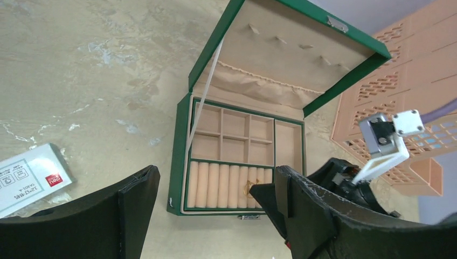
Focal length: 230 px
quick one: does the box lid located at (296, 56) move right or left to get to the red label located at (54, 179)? left
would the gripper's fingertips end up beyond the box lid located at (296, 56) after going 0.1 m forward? no
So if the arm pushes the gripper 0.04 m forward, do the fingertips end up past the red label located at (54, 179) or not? no
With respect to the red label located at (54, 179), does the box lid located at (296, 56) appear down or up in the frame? up
